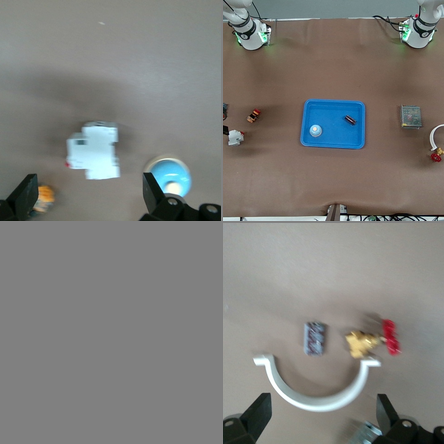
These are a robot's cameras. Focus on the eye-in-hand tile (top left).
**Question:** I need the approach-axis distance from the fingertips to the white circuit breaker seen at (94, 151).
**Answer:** Roughly 8.2 cm.

